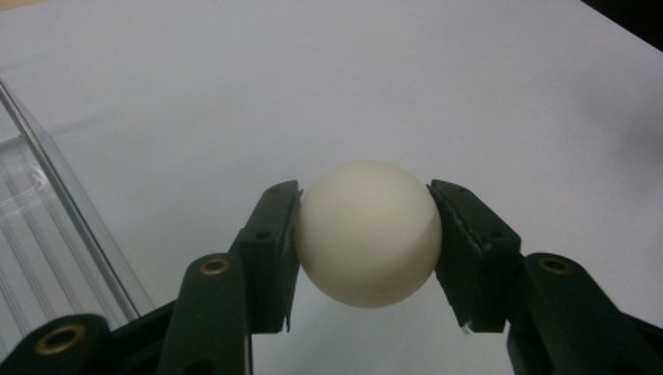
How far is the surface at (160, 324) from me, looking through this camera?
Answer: 6.5 centimetres.
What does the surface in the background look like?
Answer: It is a plain, pale grey or white flat surface.
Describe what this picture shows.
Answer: A dark two-fingered gripper holds a smooth off-white ball above a pale surface, with part of a clear plastic container at the left.
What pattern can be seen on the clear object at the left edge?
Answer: It has a row of parallel straight lines or ridges.
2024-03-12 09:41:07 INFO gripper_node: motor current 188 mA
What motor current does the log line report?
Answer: 188 mA
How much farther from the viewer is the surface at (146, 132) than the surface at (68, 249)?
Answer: The surface at (146, 132) sits 4.3 centimetres further back.
